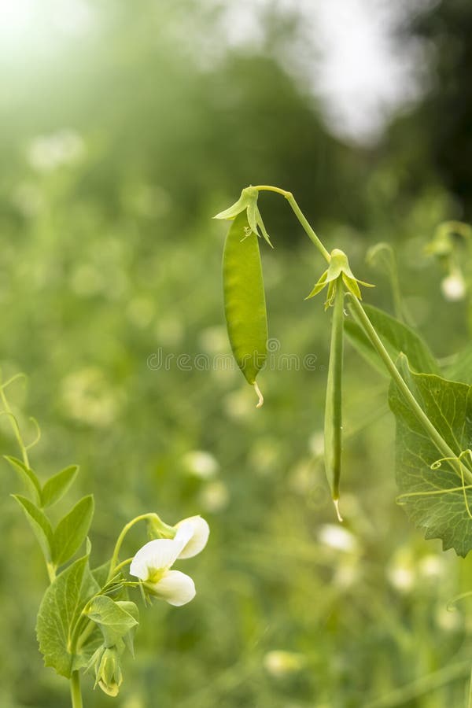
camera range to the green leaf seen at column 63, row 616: 31.6 centimetres
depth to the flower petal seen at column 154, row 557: 30.8 centimetres
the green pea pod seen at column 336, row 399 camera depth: 29.6 centimetres
